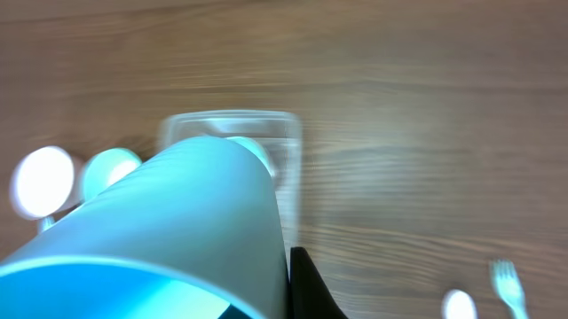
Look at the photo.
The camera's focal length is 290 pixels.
depth reading for pixel (270, 25): 49.0cm
pixel (182, 53) distance from lens: 52.4cm
more distant of pixel (469, 64) / pixel (250, 282): Pixel (469, 64)
